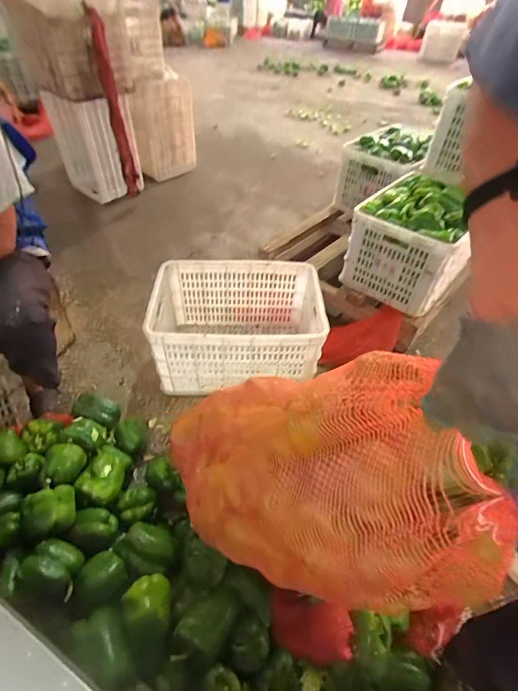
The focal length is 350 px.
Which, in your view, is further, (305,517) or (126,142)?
(126,142)

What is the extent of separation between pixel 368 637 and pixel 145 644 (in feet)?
1.38

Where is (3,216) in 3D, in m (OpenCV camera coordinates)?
(-0.629, -0.316, 0.867)

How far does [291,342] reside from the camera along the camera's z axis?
95.9 cm

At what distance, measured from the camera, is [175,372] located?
41.94 inches

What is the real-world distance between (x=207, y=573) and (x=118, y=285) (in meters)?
1.11

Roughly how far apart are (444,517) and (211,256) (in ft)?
5.34

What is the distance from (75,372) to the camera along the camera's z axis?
3.890 feet

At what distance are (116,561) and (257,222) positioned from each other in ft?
5.41

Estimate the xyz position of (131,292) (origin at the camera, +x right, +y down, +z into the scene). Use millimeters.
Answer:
(-520, -216, 1436)

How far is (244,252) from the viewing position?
6.112 feet

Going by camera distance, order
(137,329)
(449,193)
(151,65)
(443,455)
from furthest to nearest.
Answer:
(151,65)
(137,329)
(449,193)
(443,455)

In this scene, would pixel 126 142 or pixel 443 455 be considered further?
pixel 126 142

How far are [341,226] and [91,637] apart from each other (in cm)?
168.8

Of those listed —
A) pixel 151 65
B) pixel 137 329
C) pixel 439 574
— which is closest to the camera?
pixel 439 574

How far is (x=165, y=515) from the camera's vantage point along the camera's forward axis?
851 mm

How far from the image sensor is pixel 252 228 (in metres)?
1.87

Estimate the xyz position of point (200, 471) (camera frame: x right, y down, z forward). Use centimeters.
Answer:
(-11.8, 25.5, 71.0)

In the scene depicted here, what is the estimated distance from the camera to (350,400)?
15.63 inches

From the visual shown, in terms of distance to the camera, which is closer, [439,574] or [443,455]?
[443,455]

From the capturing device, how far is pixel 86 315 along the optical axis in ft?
4.36

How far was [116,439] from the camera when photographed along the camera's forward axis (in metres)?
0.99

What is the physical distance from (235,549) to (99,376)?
829 millimetres
